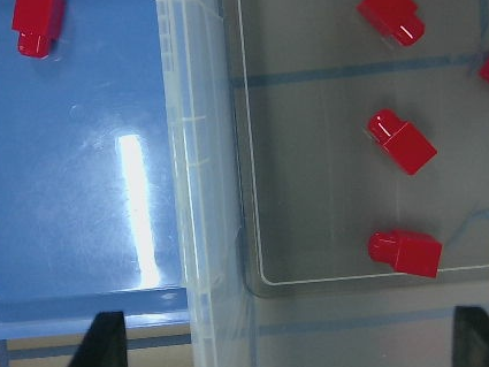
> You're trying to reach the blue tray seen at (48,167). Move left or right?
Should be left.
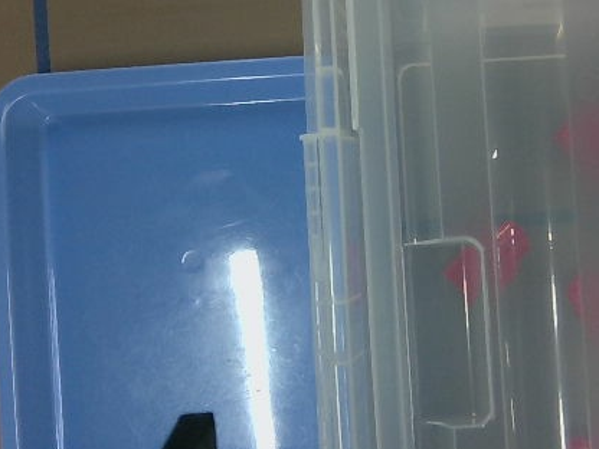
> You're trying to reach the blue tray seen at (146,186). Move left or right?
Should be left.
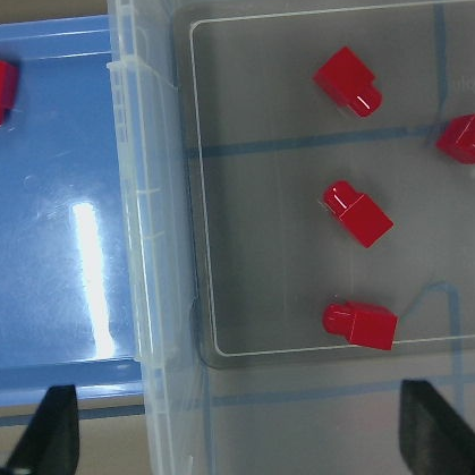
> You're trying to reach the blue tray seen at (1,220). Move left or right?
Should be left.
